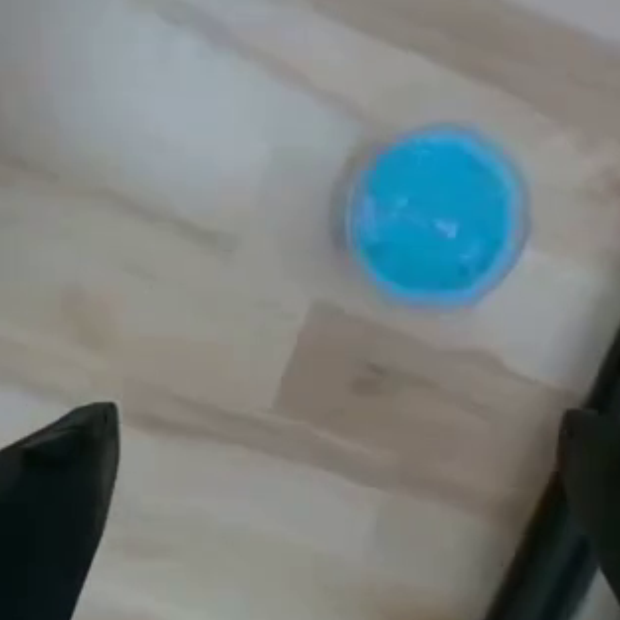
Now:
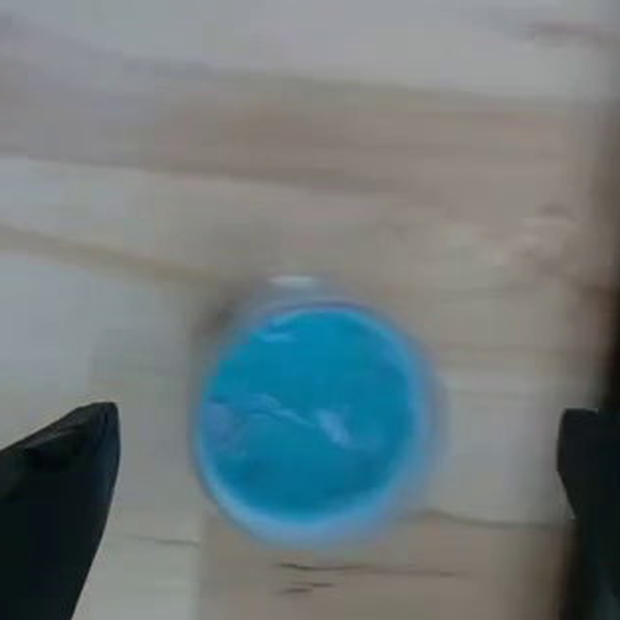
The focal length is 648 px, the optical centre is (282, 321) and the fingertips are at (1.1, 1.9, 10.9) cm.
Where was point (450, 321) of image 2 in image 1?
[541, 207]
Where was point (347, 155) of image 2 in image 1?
[504, 60]
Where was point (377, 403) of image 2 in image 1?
[482, 224]
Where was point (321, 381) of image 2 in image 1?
[447, 198]
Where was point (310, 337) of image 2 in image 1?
[446, 163]
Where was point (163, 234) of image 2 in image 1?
[357, 83]
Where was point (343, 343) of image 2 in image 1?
[469, 175]
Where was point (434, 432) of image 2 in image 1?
[510, 276]
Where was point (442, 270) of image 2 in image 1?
[546, 167]
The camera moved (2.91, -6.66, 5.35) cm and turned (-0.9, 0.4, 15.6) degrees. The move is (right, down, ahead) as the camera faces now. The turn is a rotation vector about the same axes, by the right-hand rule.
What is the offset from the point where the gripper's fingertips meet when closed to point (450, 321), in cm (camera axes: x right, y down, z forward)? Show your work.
Match in image 1: (541, 207)
Lens distortion: small
With the camera's turn undone = (541, 207) rotated by (0.9, -0.4, -15.6) degrees = (495, 132)
Disparity in y = 132 - 321 = -189 px
Pixels from centre = 132 - 321 = -189 px
Depth = (focal length × move down - pixels from centre × move ahead) / disparity = (648 × (-6.66) - (-189) × 5.35) / (-189) = (-4315.68 - (-1011.15)) / (-189) = -3304.53 / (-189) = 17.5 cm
Right of the camera = (x - centre x) × depth / focal length = (450 - 282) × 17.5 / 648 = 4.5 cm
Down from the camera = (y - centre y) × depth / focal length = (321 - 321) × 17.5 / 648 = 0.0 cm
From the fingertips = (right, down, depth) - fingertips = (4.5, 0.0, 17.5) - (1.1, 1.9, 10.9) = (3.4, -1.9, 6.6) cm
Between the fingers? no
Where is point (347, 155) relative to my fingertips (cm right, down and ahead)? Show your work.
Match in image 1: (504, 60)
Lens distortion: small
With the camera's turn undone = (504, 60) rotated by (0.9, -0.4, -15.6) degrees = (421, -1)
Disparity in y = -1 - 155 = -156 px
Pixels from centre = -1 - 321 = -322 px
Depth = (focal length × move down - pixels from centre × move ahead) / disparity = (648 × (-6.66) - (-322) × 5.35) / (-156) = (-4315.68 - (-1722.7)) / (-156) = -2592.98 / (-156) = 16.6 cm
Right of the camera = (x - centre x) × depth / focal length = (347 - 282) × 16.6 / 648 = 1.7 cm
Down from the camera = (y - centre y) × depth / focal length = (155 - 321) × 16.6 / 648 = -4.3 cm
From the fingertips = (right, down, depth) - fingertips = (1.7, -4.3, 16.6) - (1.1, 1.9, 10.9) = (0.6, -6.2, 5.7) cm
Between the fingers? no
